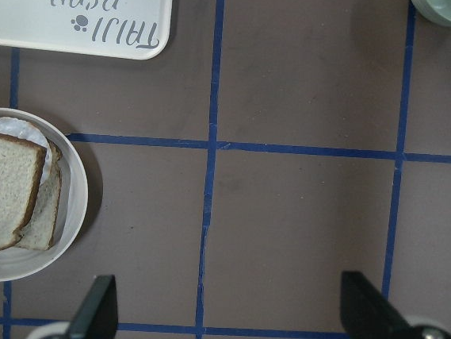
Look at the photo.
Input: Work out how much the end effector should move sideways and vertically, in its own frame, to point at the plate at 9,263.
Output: 247mm to the left, then 117mm down
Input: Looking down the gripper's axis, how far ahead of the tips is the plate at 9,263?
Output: 284mm
